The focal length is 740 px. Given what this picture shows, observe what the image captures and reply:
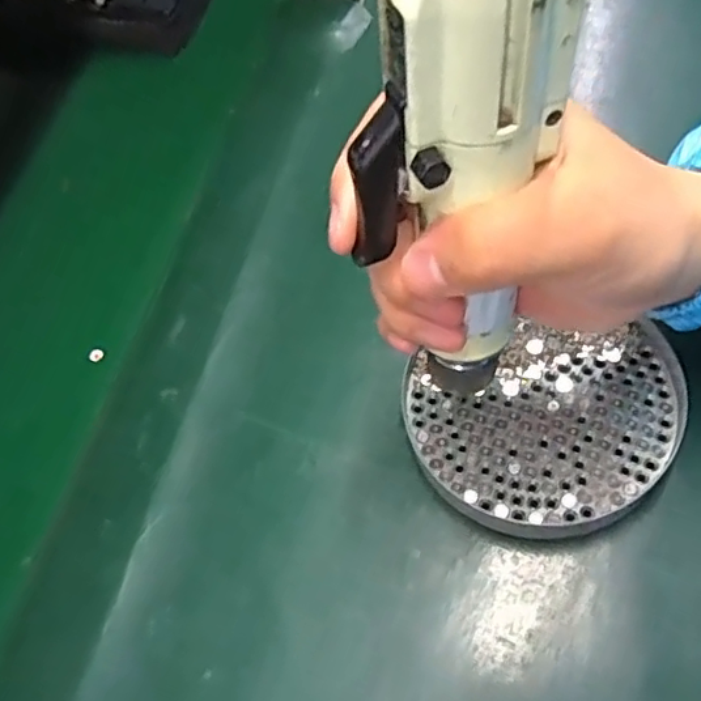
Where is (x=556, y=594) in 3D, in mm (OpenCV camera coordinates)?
(81, 96, 279)

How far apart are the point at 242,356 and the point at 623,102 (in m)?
0.295

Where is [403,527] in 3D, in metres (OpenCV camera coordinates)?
(0.022, 0.074, 0.300)

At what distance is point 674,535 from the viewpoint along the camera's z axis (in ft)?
0.918

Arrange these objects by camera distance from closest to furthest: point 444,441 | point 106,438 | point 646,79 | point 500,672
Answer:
point 500,672
point 444,441
point 106,438
point 646,79

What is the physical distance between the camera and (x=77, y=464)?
0.341 m

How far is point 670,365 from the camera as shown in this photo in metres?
0.302

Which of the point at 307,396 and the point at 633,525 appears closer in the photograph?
the point at 633,525

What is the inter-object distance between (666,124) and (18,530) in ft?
1.409

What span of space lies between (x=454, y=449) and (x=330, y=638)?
0.090m

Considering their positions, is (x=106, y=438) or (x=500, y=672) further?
(x=106, y=438)

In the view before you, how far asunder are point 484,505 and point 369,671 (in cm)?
7.7

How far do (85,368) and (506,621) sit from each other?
0.766 feet

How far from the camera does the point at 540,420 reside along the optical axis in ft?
0.994

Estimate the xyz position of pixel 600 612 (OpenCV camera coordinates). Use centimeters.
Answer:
(9.6, 10.1, 27.3)

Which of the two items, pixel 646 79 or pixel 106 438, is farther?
pixel 646 79

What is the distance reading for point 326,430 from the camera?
1.066 feet

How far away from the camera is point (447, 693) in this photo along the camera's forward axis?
26.9 cm

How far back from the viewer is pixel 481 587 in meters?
0.284

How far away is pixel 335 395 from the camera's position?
33.1 centimetres

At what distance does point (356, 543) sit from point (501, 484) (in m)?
0.064

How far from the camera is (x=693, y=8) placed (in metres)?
0.433

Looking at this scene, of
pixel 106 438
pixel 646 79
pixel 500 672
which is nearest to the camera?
pixel 500 672
